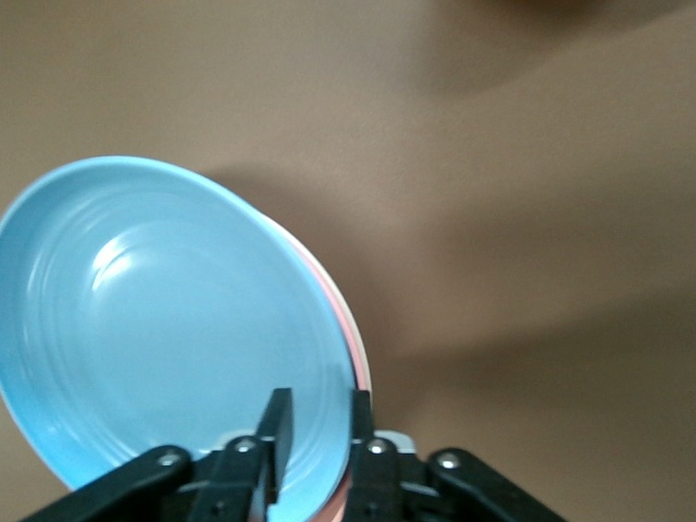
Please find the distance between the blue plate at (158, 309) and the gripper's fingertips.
around 112 mm
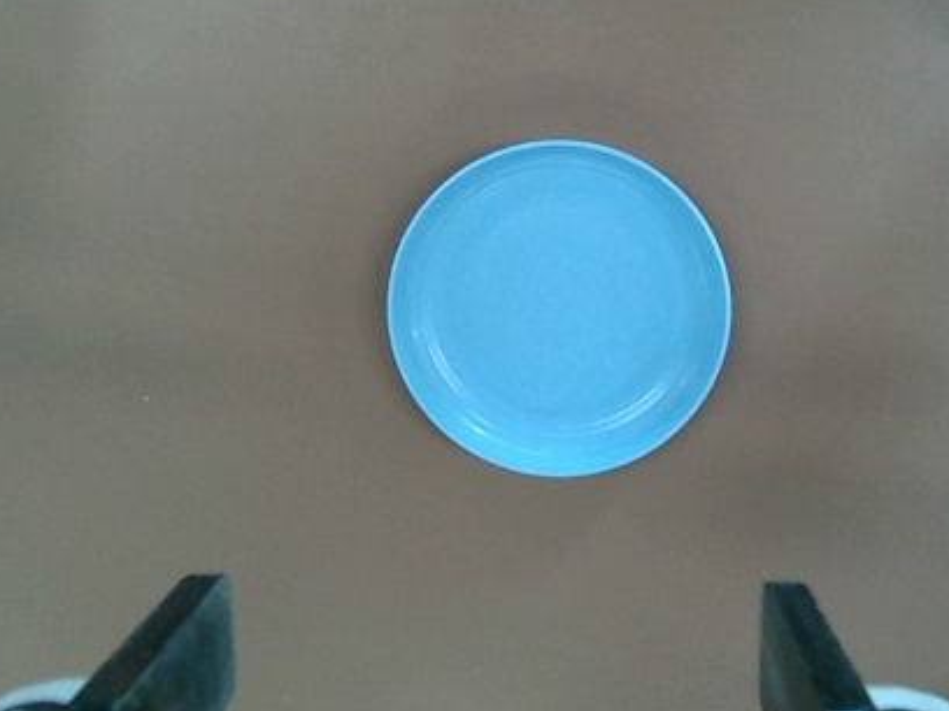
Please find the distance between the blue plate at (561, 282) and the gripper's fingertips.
around 378 mm
